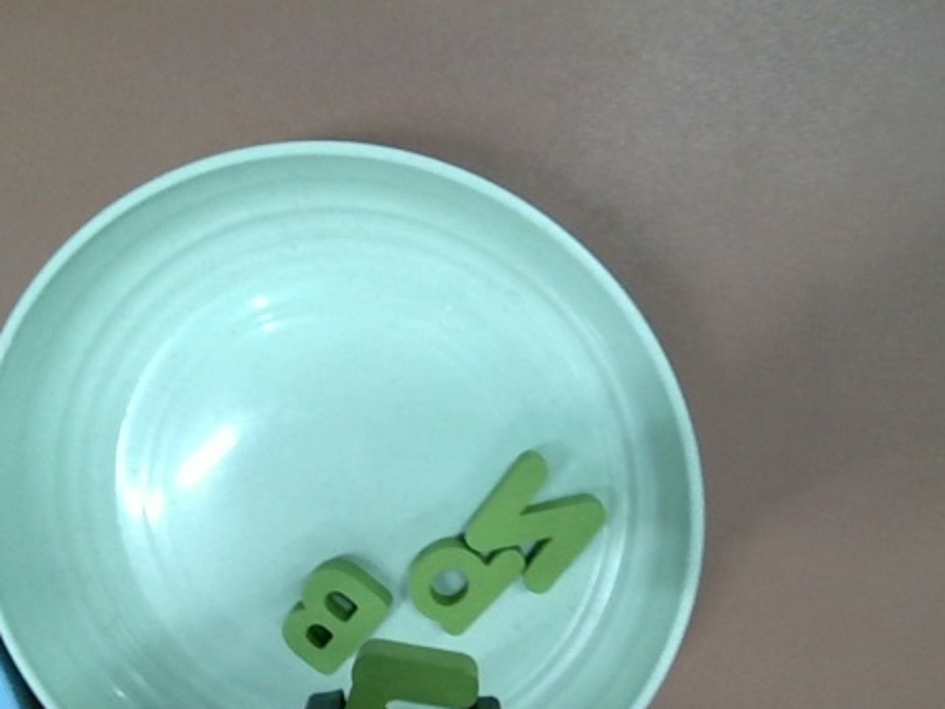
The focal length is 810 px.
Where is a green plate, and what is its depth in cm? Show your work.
Location: (164, 316)
Edges: (304, 144), (350, 671)
Span in the image = sqrt((350 - 304)**2 + (671 - 144)**2) = 529 px
Real span ~ 15.1 cm
Depth = focal length * real span / span in the image = 810 * 15.1 / 529 = 23.1 cm
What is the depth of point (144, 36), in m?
0.218
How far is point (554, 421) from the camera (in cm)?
22.7
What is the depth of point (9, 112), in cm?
22.4
